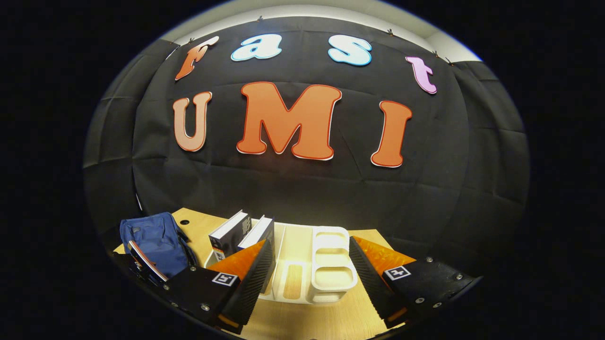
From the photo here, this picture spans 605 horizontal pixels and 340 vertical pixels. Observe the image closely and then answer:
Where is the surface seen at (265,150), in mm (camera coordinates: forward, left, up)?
(539, 135, 96)

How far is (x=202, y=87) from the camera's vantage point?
0.461m

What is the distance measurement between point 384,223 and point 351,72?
0.784 metres

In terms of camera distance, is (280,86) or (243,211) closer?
(280,86)

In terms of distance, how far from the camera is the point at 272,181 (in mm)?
582

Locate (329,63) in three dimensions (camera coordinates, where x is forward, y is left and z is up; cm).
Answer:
(44.8, -10.5, 50.3)

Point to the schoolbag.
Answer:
[153, 243]

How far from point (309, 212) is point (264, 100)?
53.4cm

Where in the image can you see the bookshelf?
[322, 264]

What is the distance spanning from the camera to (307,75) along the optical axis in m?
0.461

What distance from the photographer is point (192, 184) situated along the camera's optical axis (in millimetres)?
601

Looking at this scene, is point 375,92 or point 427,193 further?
point 427,193

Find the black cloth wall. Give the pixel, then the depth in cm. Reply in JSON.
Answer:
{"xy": [302, 189], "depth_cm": 58.9}

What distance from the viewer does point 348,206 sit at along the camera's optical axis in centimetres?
60.9

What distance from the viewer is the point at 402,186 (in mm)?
570

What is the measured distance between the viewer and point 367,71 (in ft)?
1.471

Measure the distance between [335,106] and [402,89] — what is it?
35.6 cm

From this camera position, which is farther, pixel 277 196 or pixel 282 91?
pixel 277 196

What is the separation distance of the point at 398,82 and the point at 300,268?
908 mm

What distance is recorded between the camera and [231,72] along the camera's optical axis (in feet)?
1.497
